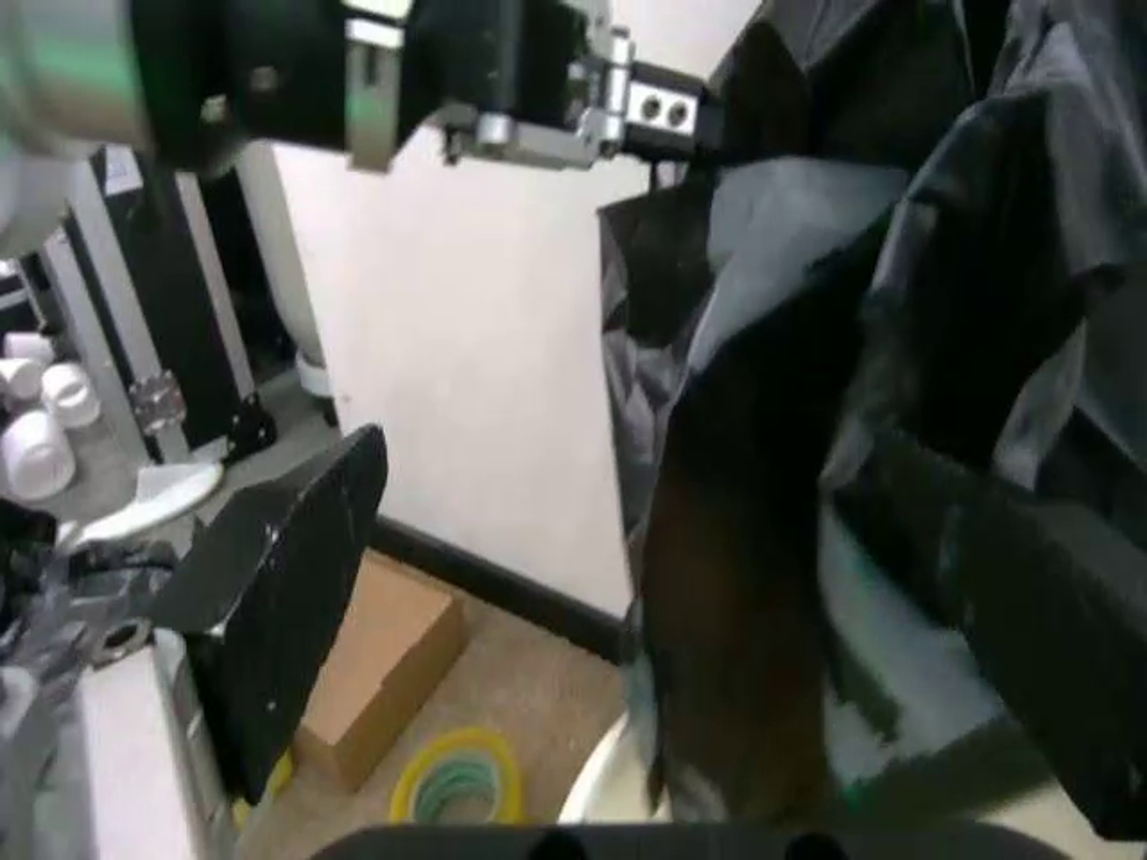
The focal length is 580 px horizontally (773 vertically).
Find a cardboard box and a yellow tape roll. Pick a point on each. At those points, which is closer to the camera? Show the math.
Cardboard box: pixel (400, 640), depth ≈ 65.6 cm
Yellow tape roll: pixel (472, 760), depth ≈ 55.6 cm
Depths: 55.6 < 65.6
Closer: yellow tape roll
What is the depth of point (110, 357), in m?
0.988
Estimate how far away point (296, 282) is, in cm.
110.9
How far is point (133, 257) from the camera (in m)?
0.981
